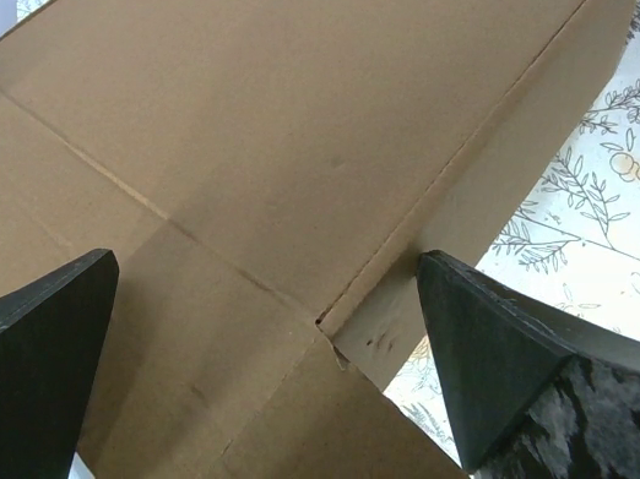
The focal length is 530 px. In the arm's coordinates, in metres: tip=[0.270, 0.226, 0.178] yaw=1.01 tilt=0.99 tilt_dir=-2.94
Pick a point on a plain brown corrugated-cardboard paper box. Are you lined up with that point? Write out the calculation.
Plain brown corrugated-cardboard paper box: pixel (323, 135)
Spot straight below the gripper: (265, 256)
Gap right in the image ≈ -0.006 m, after correcting for the viewing angle (in raw pixels, the point is right of the landing spot)
Gap up in the image ≈ 0.030 m
Image right, in the arm's axes = (cos(yaw), sin(yaw)) = (cos(1.01), sin(1.01)) = (0.532, 0.847)
Image up, in the arm's axes = (-sin(yaw), cos(yaw)) = (-0.847, 0.532)
Move = gap right × image right + gap up × image up = -0.006 × (0.532, 0.847) + 0.030 × (-0.847, 0.532) = (-0.029, 0.011) m
New position = tip + move = (0.270, 0.226) + (-0.029, 0.011) = (0.241, 0.237) m
Distance to move = √((-0.029)² + 0.011²) = 0.031 m
Lined up (within 0.02 m)? 0.031 ≥ 0.02, so no
